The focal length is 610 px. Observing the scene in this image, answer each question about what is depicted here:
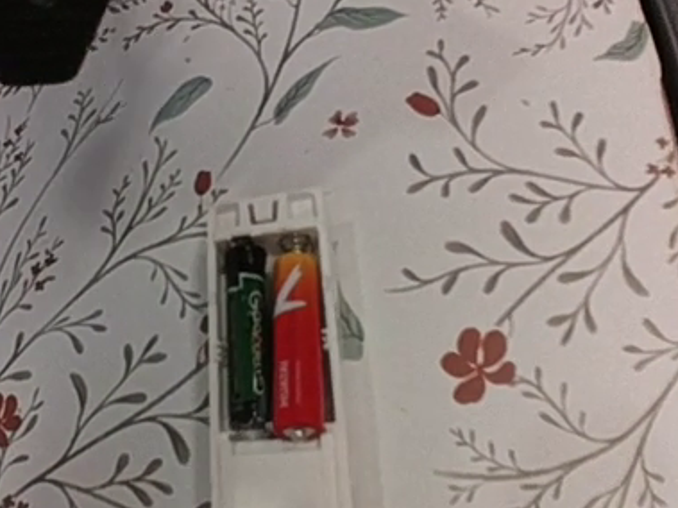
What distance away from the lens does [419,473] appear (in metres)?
0.136

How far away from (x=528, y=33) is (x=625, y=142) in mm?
50

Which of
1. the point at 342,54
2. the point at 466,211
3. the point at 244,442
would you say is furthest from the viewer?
the point at 342,54

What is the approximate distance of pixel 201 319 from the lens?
15.9cm

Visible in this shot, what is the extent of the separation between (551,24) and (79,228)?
0.168 m

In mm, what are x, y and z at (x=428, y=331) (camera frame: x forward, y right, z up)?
(150, 22, -19)

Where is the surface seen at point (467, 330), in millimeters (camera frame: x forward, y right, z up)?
(149, 32, -19)

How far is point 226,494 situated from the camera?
0.116m

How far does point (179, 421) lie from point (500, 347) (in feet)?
0.269

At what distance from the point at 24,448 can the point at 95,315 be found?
0.043 meters

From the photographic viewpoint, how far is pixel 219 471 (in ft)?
0.389

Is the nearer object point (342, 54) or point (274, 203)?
point (274, 203)

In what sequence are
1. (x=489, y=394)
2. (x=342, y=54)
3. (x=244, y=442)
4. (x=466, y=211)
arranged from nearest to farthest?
1. (x=244, y=442)
2. (x=489, y=394)
3. (x=466, y=211)
4. (x=342, y=54)

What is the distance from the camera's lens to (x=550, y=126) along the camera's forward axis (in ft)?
0.563

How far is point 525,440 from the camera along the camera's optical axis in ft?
0.447

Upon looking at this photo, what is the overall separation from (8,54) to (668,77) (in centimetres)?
19.0

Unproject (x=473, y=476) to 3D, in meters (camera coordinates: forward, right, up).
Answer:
(0.134, 0.032, -0.051)

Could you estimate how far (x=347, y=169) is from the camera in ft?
0.567

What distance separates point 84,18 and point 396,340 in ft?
0.334

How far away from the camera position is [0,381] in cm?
15.6

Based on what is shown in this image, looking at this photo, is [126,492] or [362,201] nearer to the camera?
[126,492]

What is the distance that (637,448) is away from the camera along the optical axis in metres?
0.132
